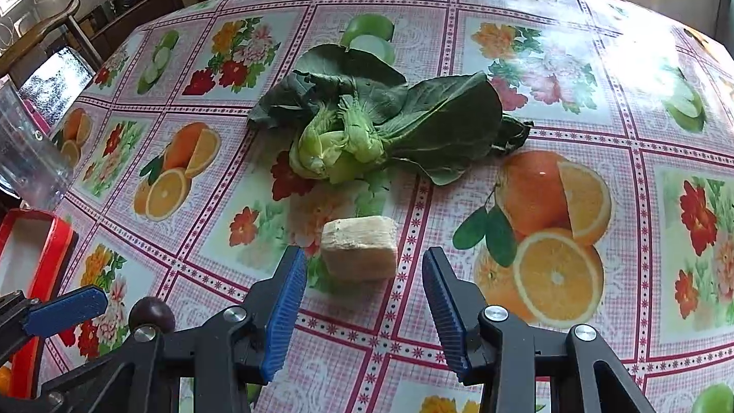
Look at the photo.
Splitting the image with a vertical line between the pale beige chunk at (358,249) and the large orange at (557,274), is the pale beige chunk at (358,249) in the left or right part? left
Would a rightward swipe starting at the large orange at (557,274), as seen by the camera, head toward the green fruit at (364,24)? no
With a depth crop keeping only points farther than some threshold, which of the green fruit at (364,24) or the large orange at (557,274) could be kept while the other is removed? the green fruit
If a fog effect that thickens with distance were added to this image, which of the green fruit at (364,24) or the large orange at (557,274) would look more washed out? the green fruit
